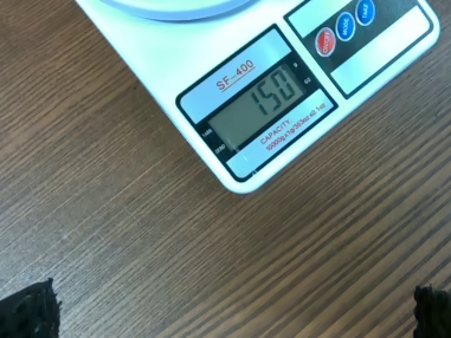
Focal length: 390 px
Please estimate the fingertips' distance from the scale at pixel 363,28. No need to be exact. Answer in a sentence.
The scale at pixel 363,28 sits 7 inches from the gripper's fingertips.
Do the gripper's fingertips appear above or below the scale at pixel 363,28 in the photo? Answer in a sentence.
The gripper's fingertips appear below the scale at pixel 363,28 in the photo.
